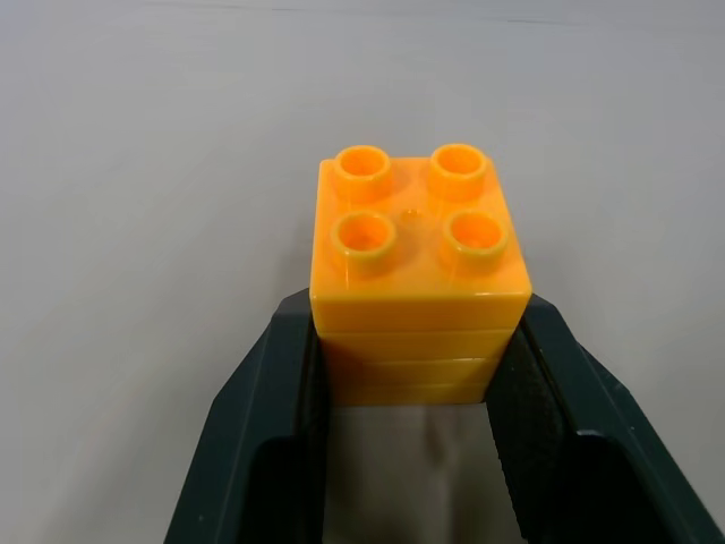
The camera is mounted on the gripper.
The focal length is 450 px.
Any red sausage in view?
no
At which pixel can you see the cube, and how far away, in centimeters?
(417, 272), 6.6 cm
Determine whether point (429, 163) is located at a distance greater than 4 cm from the camera.
yes
